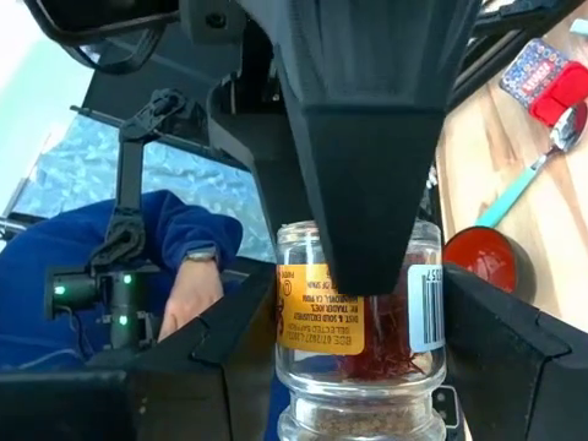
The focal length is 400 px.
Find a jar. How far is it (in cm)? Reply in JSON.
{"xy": [359, 343], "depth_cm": 8.0}
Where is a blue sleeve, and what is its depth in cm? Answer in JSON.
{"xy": [185, 228], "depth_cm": 65.4}
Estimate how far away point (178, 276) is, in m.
0.632
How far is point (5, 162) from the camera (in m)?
2.288
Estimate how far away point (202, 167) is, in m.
2.772
